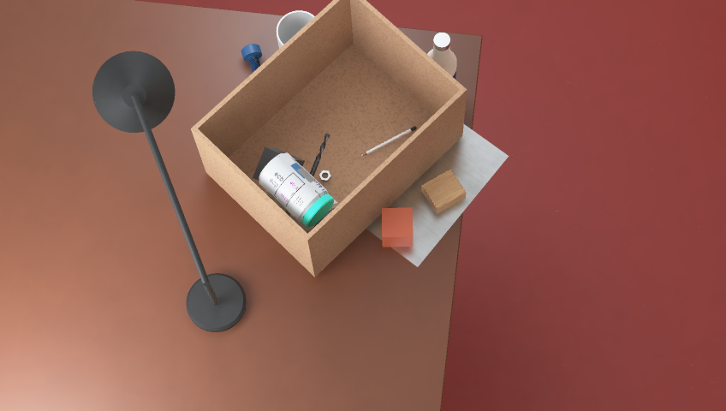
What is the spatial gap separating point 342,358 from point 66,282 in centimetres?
54.2

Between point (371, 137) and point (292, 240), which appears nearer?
point (292, 240)

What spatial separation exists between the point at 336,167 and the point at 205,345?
0.42 meters

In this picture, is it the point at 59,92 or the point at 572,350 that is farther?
the point at 572,350

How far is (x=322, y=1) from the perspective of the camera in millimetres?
3791

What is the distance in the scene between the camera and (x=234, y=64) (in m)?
2.98

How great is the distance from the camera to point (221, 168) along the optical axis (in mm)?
2746

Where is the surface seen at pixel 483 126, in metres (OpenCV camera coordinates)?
(0.293, -0.193, 3.665)

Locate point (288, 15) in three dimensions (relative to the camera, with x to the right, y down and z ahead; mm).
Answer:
(-144, -364, 2889)

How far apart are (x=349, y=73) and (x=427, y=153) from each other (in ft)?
0.87

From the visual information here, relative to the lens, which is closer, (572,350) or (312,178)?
(312,178)

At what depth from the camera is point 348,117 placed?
9.606 ft

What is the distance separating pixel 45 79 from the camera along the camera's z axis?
297.7 centimetres

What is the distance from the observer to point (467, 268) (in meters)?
3.54

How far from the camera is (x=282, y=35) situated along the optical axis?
293.6 cm

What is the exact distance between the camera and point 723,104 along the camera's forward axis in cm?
366.7

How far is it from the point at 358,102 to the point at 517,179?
790 mm
